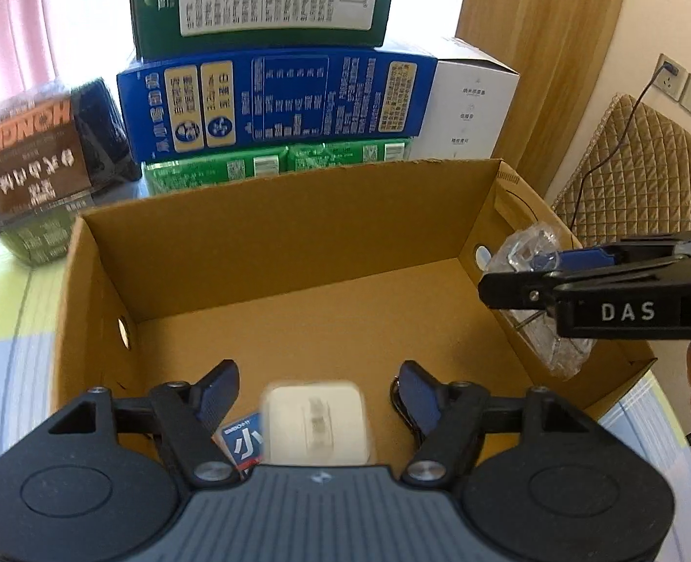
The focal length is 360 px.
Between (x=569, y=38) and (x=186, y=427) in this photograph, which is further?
(x=569, y=38)

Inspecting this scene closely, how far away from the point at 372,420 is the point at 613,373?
0.173 m

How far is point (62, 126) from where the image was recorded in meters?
0.193

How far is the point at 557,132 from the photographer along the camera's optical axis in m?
0.656

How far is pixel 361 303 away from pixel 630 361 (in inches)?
8.49

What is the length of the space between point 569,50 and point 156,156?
2.339 ft

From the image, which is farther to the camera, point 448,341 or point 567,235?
point 448,341

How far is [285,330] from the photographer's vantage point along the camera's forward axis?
0.916ft

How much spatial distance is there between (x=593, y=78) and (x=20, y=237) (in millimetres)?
983

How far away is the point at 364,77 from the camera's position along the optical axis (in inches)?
10.42

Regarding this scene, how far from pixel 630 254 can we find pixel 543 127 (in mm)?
610

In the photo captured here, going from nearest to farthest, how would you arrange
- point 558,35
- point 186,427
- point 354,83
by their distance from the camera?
point 186,427 < point 354,83 < point 558,35

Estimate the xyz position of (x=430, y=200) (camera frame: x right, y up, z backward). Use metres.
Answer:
(0.067, 0.062, -0.275)

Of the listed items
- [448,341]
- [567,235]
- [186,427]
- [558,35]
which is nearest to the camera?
[186,427]

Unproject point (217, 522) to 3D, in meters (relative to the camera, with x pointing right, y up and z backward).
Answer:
(-0.019, -0.038, -0.045)

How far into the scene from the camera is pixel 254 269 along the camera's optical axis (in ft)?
0.839

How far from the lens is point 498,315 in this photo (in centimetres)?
31.6

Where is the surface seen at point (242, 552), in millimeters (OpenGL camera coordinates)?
(-14, -39, -40)

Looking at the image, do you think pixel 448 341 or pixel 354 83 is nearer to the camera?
pixel 354 83

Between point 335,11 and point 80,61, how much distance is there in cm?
113.4

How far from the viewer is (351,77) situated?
0.858ft

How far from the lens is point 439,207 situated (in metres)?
0.285

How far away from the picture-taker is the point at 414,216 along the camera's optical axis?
282 millimetres
